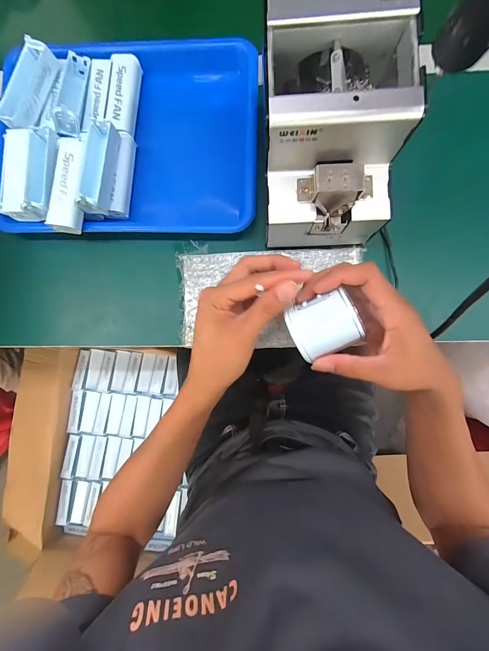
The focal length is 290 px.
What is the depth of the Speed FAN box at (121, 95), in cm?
37.8
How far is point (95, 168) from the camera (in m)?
0.332
